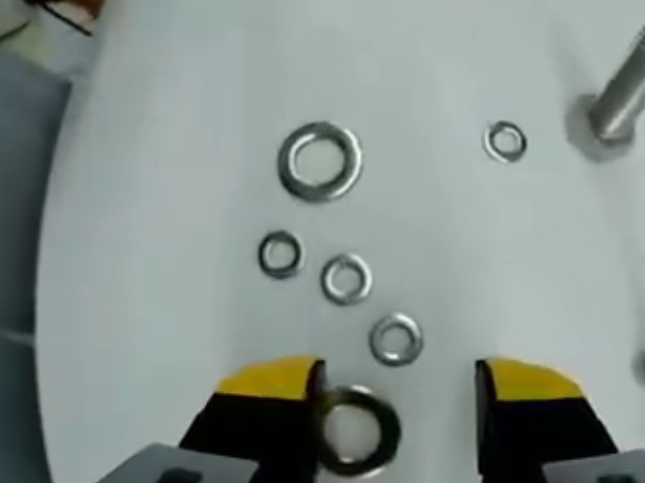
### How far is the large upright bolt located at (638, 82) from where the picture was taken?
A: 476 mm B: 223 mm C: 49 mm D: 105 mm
D: 105 mm

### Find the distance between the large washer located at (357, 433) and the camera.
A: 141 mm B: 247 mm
A: 141 mm

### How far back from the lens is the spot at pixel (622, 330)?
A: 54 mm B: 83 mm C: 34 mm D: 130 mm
D: 130 mm

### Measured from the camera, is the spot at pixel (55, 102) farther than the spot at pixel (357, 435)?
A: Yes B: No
A: Yes

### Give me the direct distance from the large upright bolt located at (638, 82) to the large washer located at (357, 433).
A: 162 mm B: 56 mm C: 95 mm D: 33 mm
A: 162 mm

